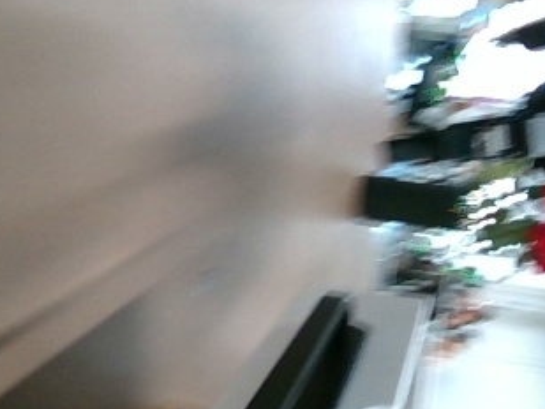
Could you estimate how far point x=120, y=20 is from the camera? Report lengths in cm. About 39.9 cm from the camera.
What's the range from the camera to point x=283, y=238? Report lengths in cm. 80.9 cm.
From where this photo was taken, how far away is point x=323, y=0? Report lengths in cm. Estimated at 83.0 cm.
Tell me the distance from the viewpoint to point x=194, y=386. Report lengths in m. I'd estimate 0.588 m.
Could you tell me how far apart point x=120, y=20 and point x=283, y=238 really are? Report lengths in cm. I'd say 44.6 cm.
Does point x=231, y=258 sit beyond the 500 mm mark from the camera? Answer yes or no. yes
